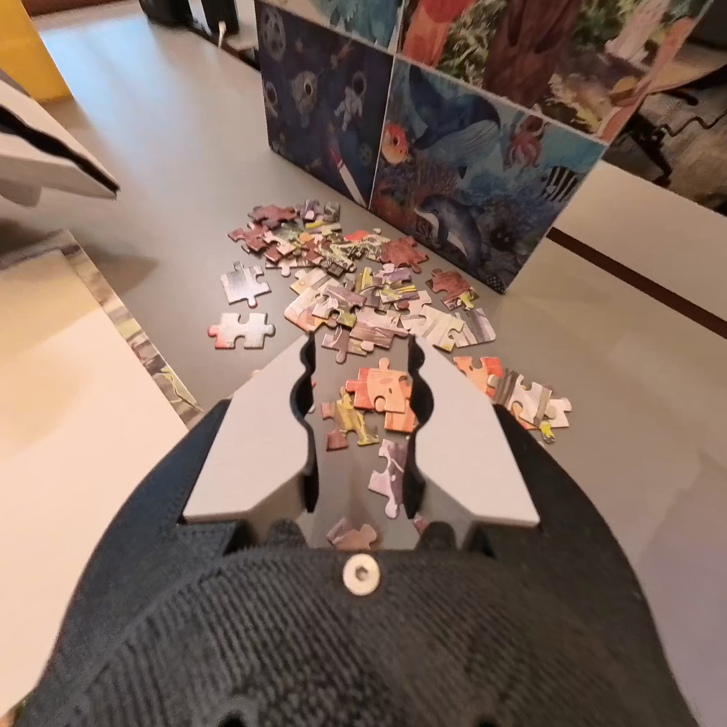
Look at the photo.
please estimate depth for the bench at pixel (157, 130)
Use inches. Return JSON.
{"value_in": 13.7}
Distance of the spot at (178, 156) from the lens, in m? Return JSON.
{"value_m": 0.327}
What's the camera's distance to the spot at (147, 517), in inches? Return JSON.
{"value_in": 2.4}
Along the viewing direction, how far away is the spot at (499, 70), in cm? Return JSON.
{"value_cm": 17.8}
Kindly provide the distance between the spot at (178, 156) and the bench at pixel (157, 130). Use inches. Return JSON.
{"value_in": 2.4}
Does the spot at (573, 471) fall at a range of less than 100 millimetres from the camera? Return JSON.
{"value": false}
